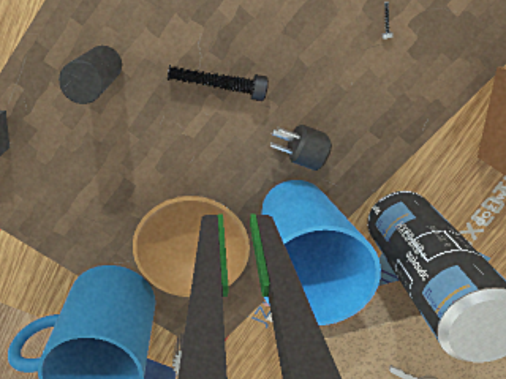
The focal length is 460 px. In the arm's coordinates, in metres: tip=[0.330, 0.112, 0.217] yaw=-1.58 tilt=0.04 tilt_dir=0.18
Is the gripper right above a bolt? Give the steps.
Bolt: at (223, 81)
Going straight down, the gripper lands at: (219, 78)
Offset right in the image ≈ 0.003 m
Offset up in the image ≈ -0.002 m
Image right, in the arm's axes = (cos(yaw), sin(yaw)) = (cos(-1.58), sin(-1.58)) = (-0.009, -1.000)
Image up, in the arm's axes = (-sin(yaw), cos(yaw)) = (1.000, -0.009)
Move = offset right * image right + offset up * image up = 0.003 * (-0.009, -1.000) + (-0.002) * (1.000, -0.009) = (-0.002, -0.003) m
Target = tip + move = (0.330, 0.112) + (-0.002, -0.003) = (0.328, 0.109) m
Distance to move = sqrt((-0.002)^2 + (-0.003)^2) = 0.004 m
Lined up (within 0.02 m)? 0.004 < 0.02, so yes
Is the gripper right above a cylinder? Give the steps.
Cylinder: at (90, 75)
Going straight down, the gripper lands at: (219, 78)
Offset right in the image ≈ -0.078 m
Offset up in the image ≈ 0.012 m
Image right, in the arm's axes = (cos(yaw), sin(yaw)) = (cos(-1.58), sin(-1.58)) = (-0.009, -1.000)
Image up, in the arm's axes = (-sin(yaw), cos(yaw)) = (1.000, -0.009)
Move = offset right * image right + offset up * image up = -0.078 * (-0.009, -1.000) + 0.012 * (1.000, -0.009) = (0.013, 0.078) m
Target = tip + move = (0.330, 0.112) + (0.013, 0.078) = (0.343, 0.190) m
Distance to move = sqrt(0.013^2 + 0.078^2) = 0.079 m
Lined up (within 0.02 m)? 0.079 >= 0.02, so no
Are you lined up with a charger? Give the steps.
Charger: at (305, 146)
Going straight down, the gripper lands at: (219, 78)
Offset right in the image ≈ 0.061 m
Offset up in the image ≈ -0.043 m
Image right, in the arm's axes = (cos(yaw), sin(yaw)) = (cos(-1.58), sin(-1.58)) = (-0.009, -1.000)
Image up, in the arm's axes = (-sin(yaw), cos(yaw)) = (1.000, -0.009)
Move = offset right * image right + offset up * image up = 0.061 * (-0.009, -1.000) + (-0.043) * (1.000, -0.009) = (-0.044, -0.061) m
Target = tip + move = (0.330, 0.112) + (-0.044, -0.061) = (0.286, 0.051) m
Distance to move = sqrt((-0.044)^2 + (-0.061)^2) = 0.075 m
Lined up (within 0.02 m)? 0.075 >= 0.02, so no
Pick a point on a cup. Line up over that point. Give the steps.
Cup: at (323, 255)
Going straight down, the gripper lands at: (219, 78)
Offset right in the image ≈ 0.083 m
Offset up in the image ≈ -0.133 m
Image right, in the arm's axes = (cos(yaw), sin(yaw)) = (cos(-1.58), sin(-1.58)) = (-0.009, -1.000)
Image up, in the arm's axes = (-sin(yaw), cos(yaw)) = (1.000, -0.009)
Move = offset right * image right + offset up * image up = 0.083 * (-0.009, -1.000) + (-0.133) * (1.000, -0.009) = (-0.134, -0.082) m
Target = tip + move = (0.330, 0.112) + (-0.134, -0.082) = (0.196, 0.030) m
Distance to move = sqrt((-0.134)^2 + (-0.082)^2) = 0.157 m
Already lined up (within 0.02 m)? 0.157 >= 0.02, so no
